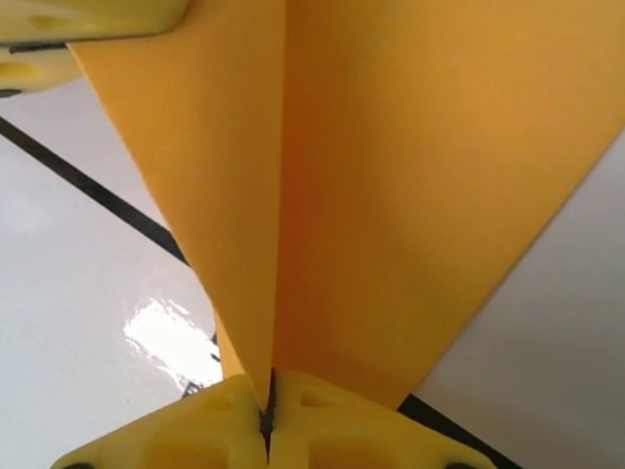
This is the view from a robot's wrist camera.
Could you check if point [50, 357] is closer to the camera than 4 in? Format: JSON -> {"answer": false}
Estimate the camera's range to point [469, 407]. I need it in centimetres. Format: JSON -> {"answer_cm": 9.7}
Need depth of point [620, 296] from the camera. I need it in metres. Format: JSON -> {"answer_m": 0.090}
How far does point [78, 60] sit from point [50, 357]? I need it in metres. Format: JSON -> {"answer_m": 0.087}
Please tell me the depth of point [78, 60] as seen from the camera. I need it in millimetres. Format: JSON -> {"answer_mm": 67}
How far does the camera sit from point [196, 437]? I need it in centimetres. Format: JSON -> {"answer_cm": 7.1}
